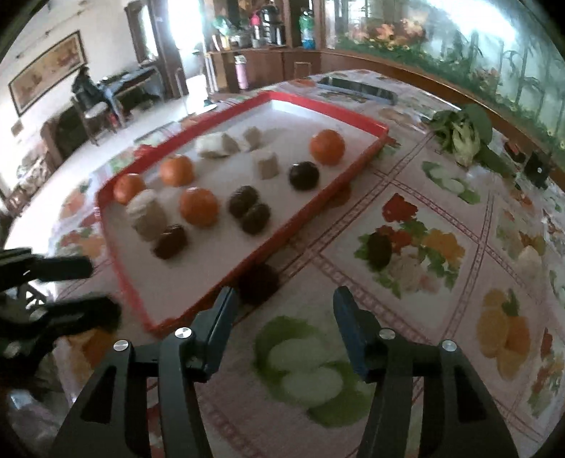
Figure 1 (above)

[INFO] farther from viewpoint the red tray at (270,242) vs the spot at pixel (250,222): the spot at pixel (250,222)
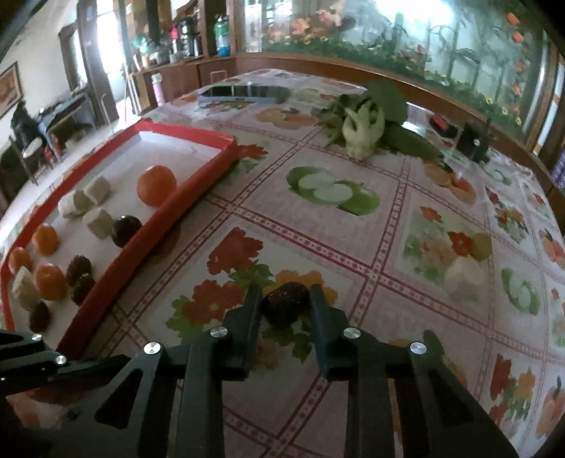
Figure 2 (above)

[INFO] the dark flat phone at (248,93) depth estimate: 33.8 centimeters
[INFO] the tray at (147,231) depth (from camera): 12.5 centimeters
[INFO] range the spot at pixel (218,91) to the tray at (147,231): 35.3 centimeters
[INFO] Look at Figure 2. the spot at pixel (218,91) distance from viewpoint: 35.3 centimeters
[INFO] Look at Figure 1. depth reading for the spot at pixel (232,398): 9.9 centimeters
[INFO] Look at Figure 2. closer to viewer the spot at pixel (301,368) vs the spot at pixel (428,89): the spot at pixel (301,368)
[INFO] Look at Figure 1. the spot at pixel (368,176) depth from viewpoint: 20.6 centimeters
